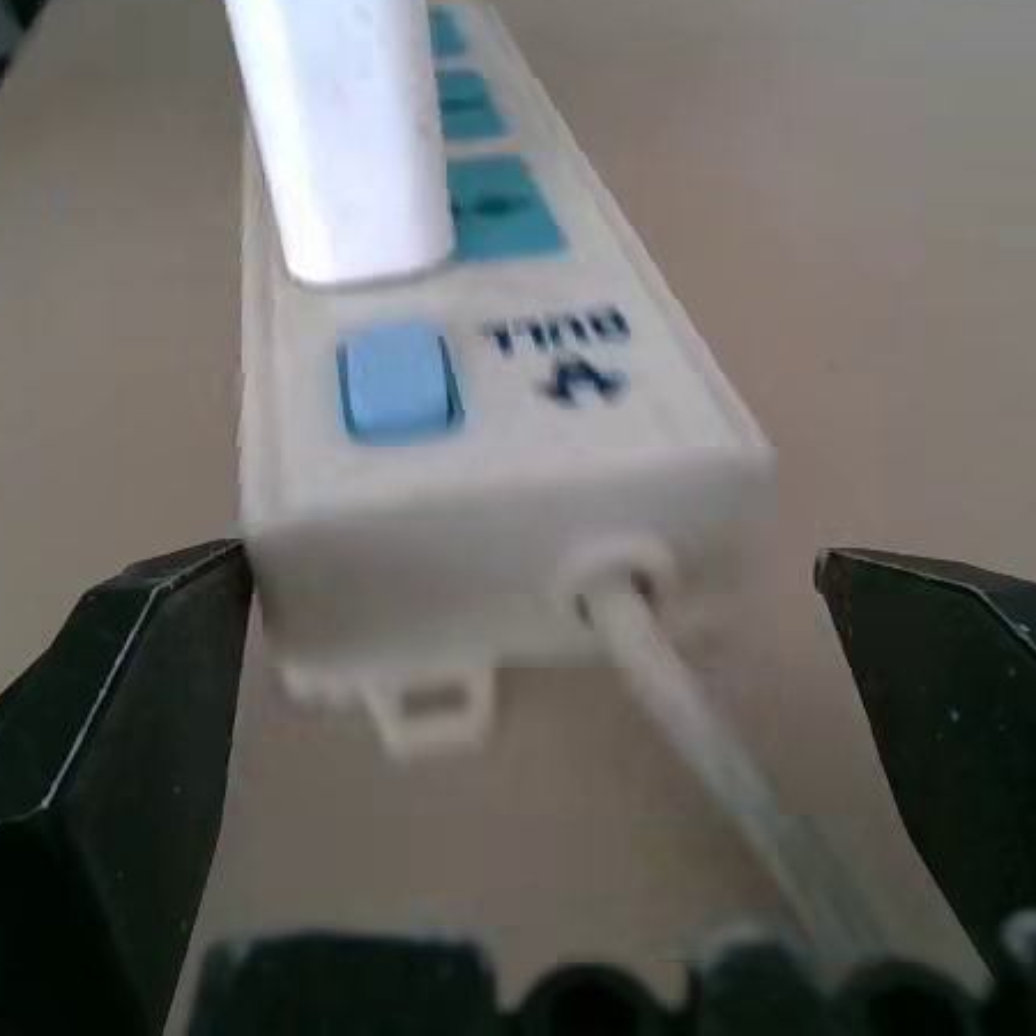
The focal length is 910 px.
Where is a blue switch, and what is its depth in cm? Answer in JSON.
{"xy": [390, 383], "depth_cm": 10.2}
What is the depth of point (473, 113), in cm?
16.3
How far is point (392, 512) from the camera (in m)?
0.09
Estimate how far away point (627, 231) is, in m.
0.13
